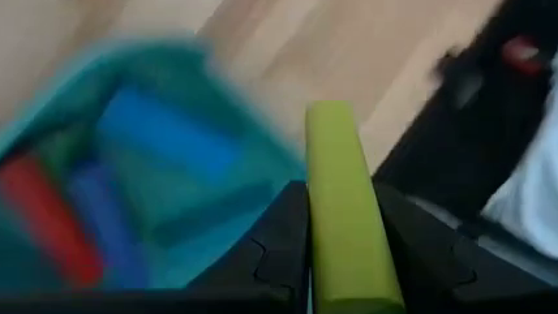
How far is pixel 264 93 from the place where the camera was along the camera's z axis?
258 mm

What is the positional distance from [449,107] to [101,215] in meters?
0.282

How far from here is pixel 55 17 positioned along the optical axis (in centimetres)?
18.7

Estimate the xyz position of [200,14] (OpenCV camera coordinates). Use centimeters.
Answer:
(-4.1, -7.4, 21.7)

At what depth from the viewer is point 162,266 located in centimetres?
27.0

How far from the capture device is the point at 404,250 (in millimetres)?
72

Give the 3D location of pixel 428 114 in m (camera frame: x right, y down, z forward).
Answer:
(0.124, -0.036, 0.345)

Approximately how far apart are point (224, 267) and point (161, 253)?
0.215 metres

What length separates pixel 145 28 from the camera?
0.208 meters

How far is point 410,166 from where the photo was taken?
36.5 centimetres

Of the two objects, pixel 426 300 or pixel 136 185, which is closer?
pixel 426 300

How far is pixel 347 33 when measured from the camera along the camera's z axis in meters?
0.268

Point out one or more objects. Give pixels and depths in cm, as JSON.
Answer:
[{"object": "long yellow-green bar", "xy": [346, 233], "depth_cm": 8.0}, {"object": "red bar", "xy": [46, 223], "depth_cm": 20.1}]

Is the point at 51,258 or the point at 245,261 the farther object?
the point at 51,258

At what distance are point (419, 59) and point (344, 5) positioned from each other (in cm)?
8.6

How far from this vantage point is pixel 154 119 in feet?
0.704

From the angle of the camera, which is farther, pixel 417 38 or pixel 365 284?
pixel 417 38

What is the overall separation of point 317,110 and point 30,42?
14.1 cm
